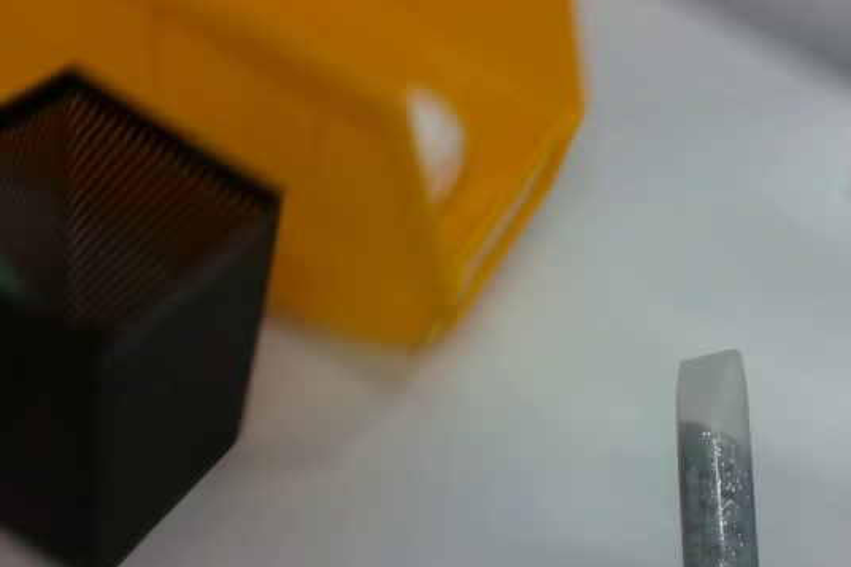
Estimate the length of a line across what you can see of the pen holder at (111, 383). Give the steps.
Actual size ≈ 12.7 cm
Opposite edges: (140, 115), (140, 540)
Size in pixels = 540 − 115 = 425 px
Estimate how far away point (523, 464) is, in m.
0.368
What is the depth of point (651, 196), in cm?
50.2
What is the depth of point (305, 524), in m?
0.325
